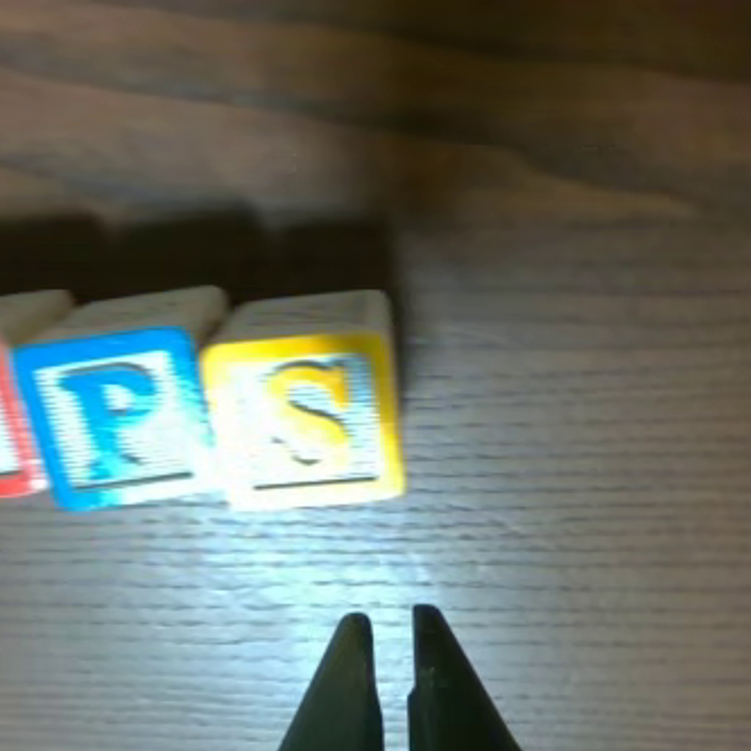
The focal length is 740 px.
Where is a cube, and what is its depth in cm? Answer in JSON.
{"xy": [297, 358], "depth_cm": 11.7}
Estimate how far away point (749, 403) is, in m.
0.149
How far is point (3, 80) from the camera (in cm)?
13.1
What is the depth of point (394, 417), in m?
0.121
